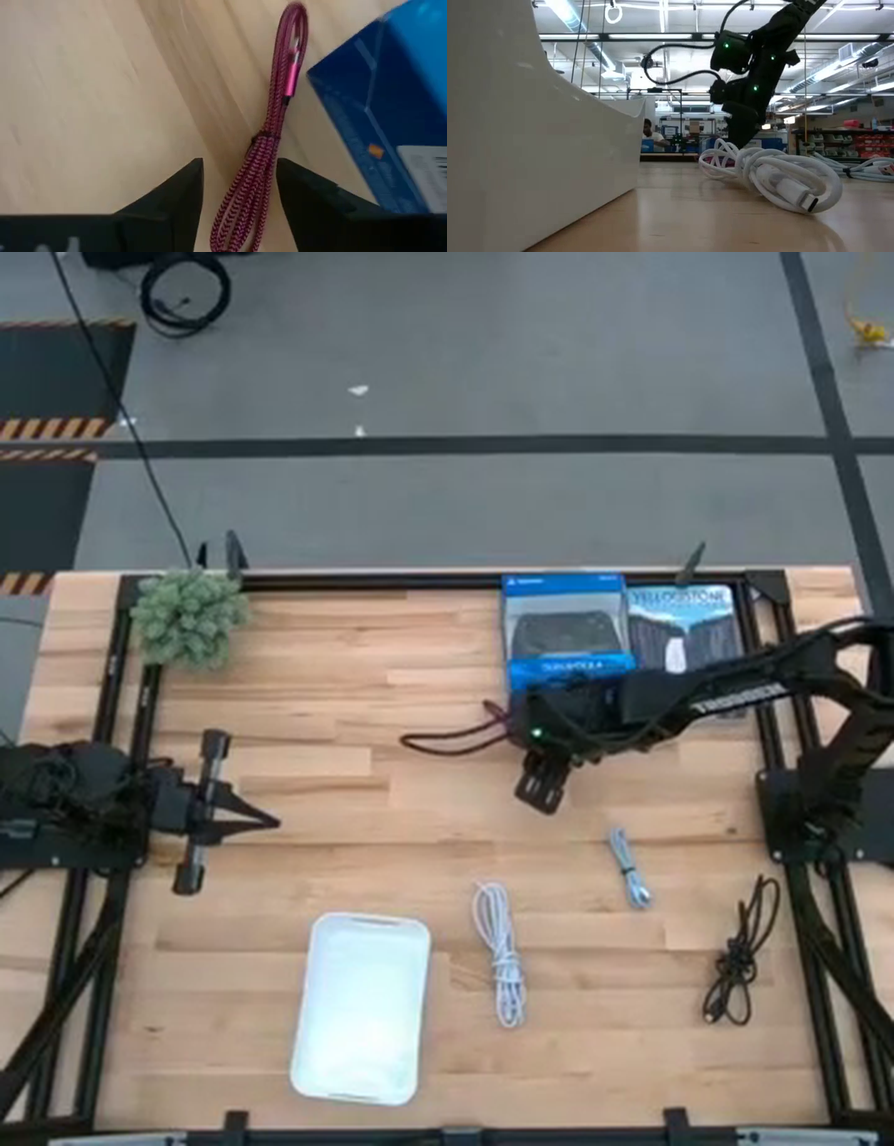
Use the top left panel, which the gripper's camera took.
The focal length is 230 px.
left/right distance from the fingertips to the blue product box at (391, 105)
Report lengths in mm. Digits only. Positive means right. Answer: +66
